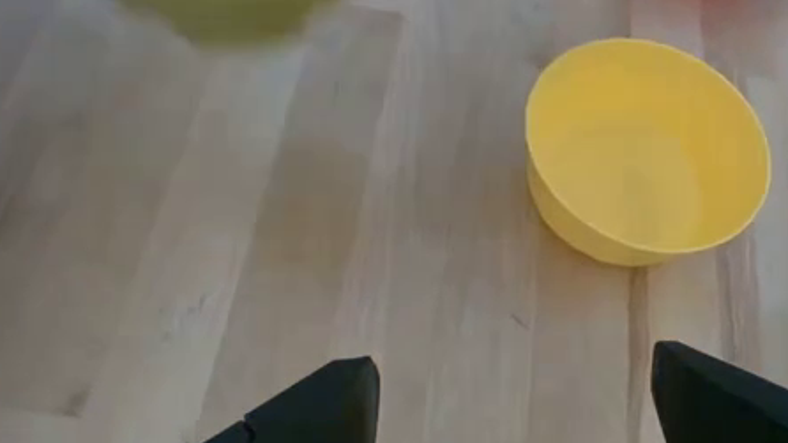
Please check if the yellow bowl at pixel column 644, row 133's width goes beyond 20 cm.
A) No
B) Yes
A
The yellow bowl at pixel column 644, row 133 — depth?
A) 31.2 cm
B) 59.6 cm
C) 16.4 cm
A
